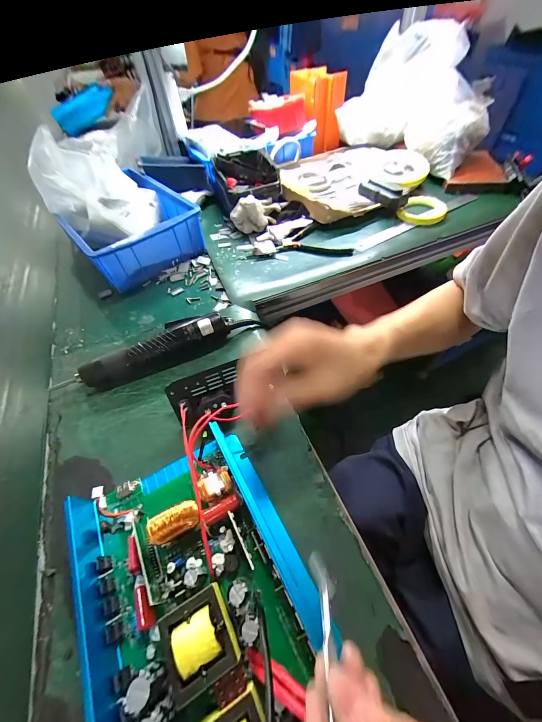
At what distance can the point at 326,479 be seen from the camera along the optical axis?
0.285 metres

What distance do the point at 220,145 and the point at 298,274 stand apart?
367 mm

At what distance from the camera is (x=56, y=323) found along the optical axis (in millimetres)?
429

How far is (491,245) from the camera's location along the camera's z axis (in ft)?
0.932

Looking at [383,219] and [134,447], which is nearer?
[134,447]

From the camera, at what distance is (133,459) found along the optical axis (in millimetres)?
303

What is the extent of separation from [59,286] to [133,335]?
20.3 cm

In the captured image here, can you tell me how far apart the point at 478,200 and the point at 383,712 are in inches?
29.58

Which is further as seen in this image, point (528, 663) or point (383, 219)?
point (383, 219)

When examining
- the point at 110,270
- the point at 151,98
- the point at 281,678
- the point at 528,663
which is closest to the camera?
the point at 281,678

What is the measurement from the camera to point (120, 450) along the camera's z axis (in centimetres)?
30.9

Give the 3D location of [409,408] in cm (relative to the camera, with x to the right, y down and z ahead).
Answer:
(34.0, 11.6, 66.0)

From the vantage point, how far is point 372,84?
0.634m

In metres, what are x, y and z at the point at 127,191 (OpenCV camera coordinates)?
(-0.260, -0.308, 0.487)

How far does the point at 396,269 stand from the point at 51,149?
62.9cm

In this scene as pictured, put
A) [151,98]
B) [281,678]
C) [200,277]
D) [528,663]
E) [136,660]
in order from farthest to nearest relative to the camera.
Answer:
[151,98], [200,277], [528,663], [136,660], [281,678]

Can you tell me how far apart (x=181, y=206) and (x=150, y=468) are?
0.444 meters

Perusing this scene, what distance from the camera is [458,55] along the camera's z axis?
1.946ft

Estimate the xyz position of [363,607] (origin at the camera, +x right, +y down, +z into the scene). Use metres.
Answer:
(0.077, 0.206, 0.224)

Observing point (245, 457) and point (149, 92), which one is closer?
point (245, 457)

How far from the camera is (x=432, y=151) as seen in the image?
577 millimetres

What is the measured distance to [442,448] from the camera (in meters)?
0.352

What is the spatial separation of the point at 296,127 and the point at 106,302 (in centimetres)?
57.3
